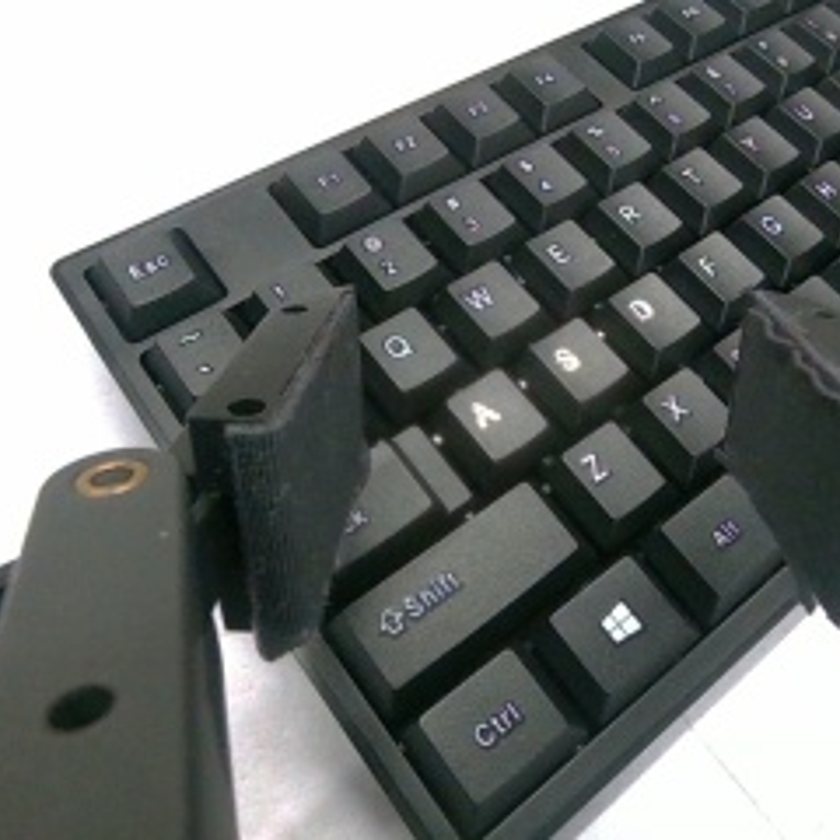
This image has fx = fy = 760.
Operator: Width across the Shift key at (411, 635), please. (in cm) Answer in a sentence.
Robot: To fit around the Shift key at (411, 635), the fingers should spread 1.6 centimetres.
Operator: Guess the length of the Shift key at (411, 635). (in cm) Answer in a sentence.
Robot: In the real world, the longest dimension of the Shift key at (411, 635) is about 3.8 centimetres.
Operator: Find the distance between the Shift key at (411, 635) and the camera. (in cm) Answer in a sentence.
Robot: The scene depth at the Shift key at (411, 635) is 11.0 centimetres.
